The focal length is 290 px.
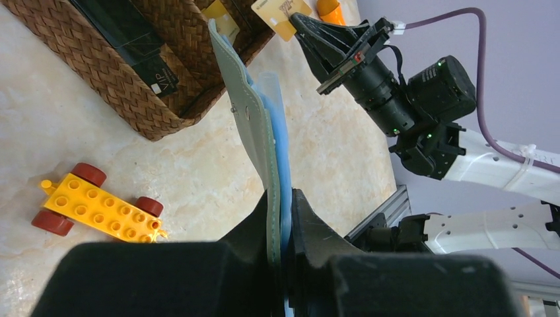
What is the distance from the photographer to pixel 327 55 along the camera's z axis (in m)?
0.34

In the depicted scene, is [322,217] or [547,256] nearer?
[322,217]

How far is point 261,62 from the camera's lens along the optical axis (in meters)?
0.48

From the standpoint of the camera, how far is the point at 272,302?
86mm

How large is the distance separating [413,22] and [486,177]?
1.874 feet

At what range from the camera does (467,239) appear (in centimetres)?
49.3

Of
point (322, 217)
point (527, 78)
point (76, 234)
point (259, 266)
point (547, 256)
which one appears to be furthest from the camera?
point (547, 256)

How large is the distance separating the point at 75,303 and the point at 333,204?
1.895ft

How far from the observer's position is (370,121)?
0.77 m

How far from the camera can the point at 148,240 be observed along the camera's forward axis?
0.28 meters

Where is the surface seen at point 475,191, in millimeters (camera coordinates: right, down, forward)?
(531, 91, 788)

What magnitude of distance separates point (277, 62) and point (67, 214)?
0.39 metres

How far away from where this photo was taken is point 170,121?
0.884 ft

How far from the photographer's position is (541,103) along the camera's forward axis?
2.156 feet

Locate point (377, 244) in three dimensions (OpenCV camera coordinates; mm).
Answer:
(204, 189, 625)

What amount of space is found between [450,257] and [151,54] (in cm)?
36.8

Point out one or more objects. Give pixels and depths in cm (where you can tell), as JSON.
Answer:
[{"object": "thin flat yellowish card", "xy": [280, 14], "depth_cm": 32.9}, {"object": "card holder", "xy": [254, 125]}, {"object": "black block", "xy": [132, 39], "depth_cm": 31.4}, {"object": "brown woven three-part basket", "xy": [99, 72], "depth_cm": 25.7}]

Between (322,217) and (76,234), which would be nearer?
(76,234)
